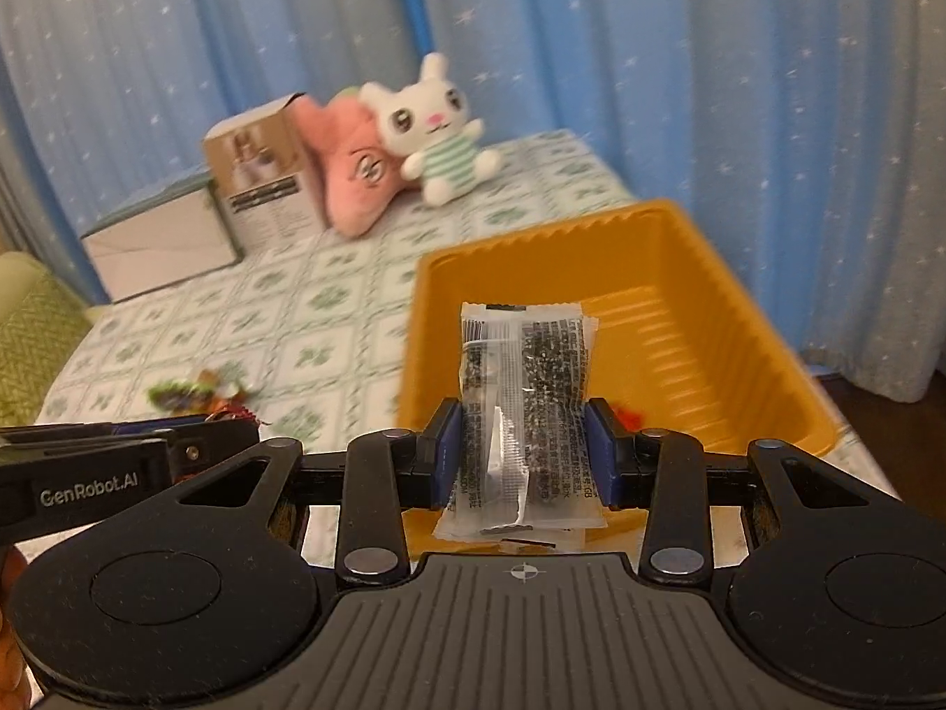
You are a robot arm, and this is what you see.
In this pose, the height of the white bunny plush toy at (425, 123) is 15.3 centimetres.
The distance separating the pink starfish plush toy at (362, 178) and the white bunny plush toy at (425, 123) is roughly 11.2 centimetres.
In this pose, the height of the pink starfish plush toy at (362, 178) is 15.1 centimetres.
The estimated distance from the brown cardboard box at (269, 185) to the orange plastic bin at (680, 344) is 56.2 centimetres.
